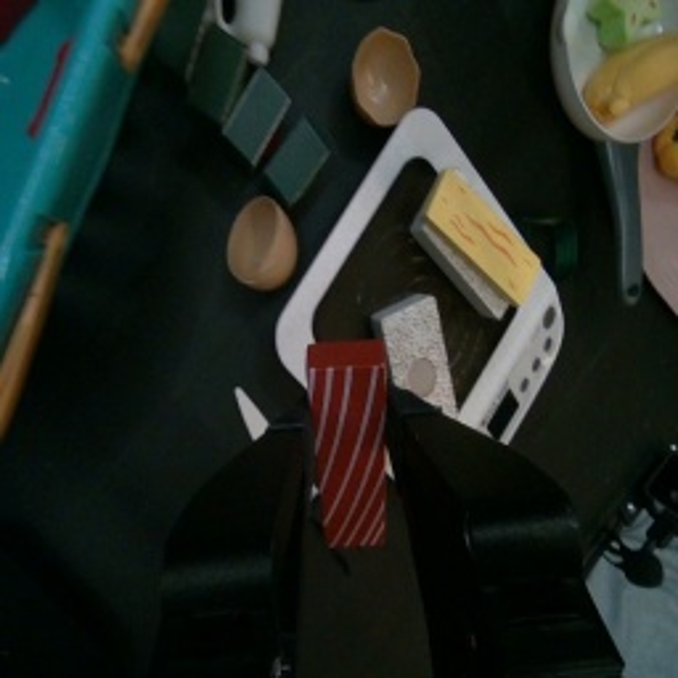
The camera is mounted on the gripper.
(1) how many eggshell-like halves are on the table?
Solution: there are two of them.
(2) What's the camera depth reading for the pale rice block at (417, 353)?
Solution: ~25.1 cm
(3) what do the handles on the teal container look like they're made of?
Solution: they look like they're made of wood.
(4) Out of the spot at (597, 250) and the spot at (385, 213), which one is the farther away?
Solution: the spot at (597, 250)
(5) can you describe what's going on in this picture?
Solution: a dark gripper is holding a red block with white stripes above a dark tabletop covered in what looks like toy food and kitchen items. a white-framed toy appliance sits in the middle with a couple of blocks on it, and there are eggshell-like halves, green blocks and a pan of toy fruit around it. part of a teal container shows on the left.
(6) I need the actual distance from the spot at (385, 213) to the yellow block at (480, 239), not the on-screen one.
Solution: ~5.9 cm
